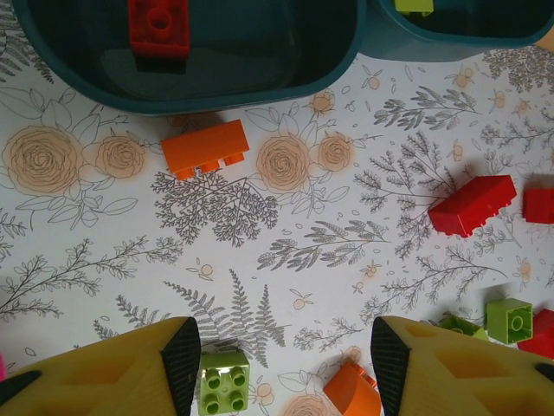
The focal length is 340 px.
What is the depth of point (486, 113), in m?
0.301
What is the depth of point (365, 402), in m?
0.240
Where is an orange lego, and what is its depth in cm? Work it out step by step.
Pixel: (201, 149)
Edges: (167, 162), (245, 137)
Apparent size = √((245 − 167)² + (162 − 137)²) = 82 px
Actual size ≈ 4.7 cm
Depth = focal length × actual size ÷ apparent size = 340 × 4.7 ÷ 82 = 19.5 cm
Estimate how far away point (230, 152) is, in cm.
19.7
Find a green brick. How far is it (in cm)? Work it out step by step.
Pixel: (508, 315)
Edges: (487, 321), (531, 321)
Apparent size = 531 − 487 = 44 px
Actual size ≈ 3.7 cm
Depth = focal length × actual size ÷ apparent size = 340 × 3.7 ÷ 44 = 28.6 cm
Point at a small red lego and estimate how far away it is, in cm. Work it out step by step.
Pixel: (464, 211)
Edges: (438, 231), (511, 179)
Apparent size = √((511 − 438)² + (231 − 179)²) = 90 px
Actual size ≈ 7.1 cm
Depth = focal length × actual size ÷ apparent size = 340 × 7.1 ÷ 90 = 26.8 cm
